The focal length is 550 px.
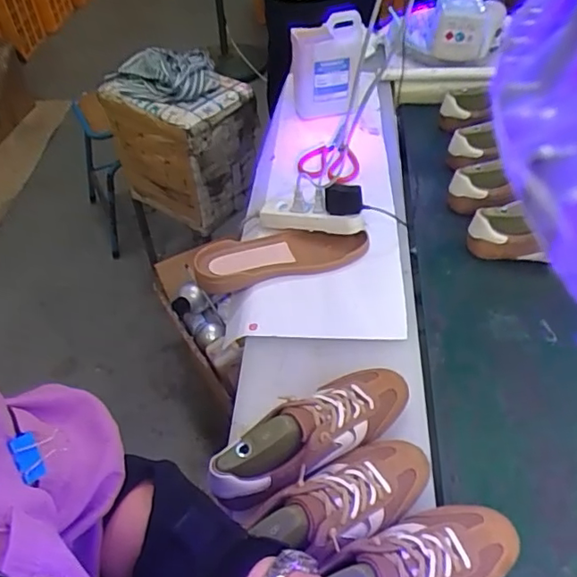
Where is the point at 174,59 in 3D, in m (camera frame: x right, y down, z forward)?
(-0.328, -0.660, 1.584)

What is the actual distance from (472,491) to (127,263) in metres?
1.705

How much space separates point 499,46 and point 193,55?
83.2 cm

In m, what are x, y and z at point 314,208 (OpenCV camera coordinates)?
(0.043, -0.130, 0.896)

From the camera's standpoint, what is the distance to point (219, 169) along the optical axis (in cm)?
155.7

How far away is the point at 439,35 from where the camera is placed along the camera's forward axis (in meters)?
1.237

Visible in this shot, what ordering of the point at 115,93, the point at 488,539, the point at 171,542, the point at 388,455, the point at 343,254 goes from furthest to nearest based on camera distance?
the point at 115,93
the point at 343,254
the point at 388,455
the point at 488,539
the point at 171,542

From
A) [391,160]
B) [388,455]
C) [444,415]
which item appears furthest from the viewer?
[391,160]

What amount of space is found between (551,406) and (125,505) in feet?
1.984

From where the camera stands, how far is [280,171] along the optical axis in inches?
42.57

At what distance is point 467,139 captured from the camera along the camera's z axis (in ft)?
3.511

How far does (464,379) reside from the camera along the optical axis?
777 mm

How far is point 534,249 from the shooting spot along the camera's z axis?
0.905m

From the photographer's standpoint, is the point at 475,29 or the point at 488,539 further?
the point at 475,29

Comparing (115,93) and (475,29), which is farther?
(115,93)

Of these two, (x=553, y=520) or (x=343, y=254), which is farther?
(x=343, y=254)

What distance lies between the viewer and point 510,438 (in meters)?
0.716

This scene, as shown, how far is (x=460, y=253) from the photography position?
0.950 m

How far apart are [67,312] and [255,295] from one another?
146.8 cm

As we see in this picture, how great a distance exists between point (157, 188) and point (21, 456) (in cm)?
145.7

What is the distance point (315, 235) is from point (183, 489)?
57.9cm

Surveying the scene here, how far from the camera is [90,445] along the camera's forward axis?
1.220 feet

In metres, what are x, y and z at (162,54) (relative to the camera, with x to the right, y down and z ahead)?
(-0.368, -0.680, 1.601)
